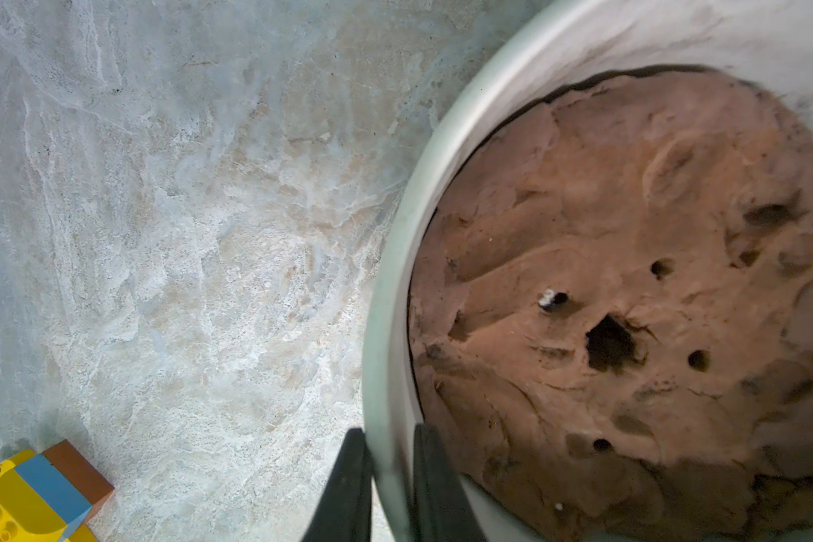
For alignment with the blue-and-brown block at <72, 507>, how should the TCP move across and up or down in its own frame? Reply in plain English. It's 263 mm to the left and 203 mm down in the gripper's frame.
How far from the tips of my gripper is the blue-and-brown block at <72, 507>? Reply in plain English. 344 mm away.
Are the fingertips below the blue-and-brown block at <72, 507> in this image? No.
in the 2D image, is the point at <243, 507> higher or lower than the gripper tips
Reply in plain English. In the 2D image, the point at <243, 507> appears lower than the gripper tips.
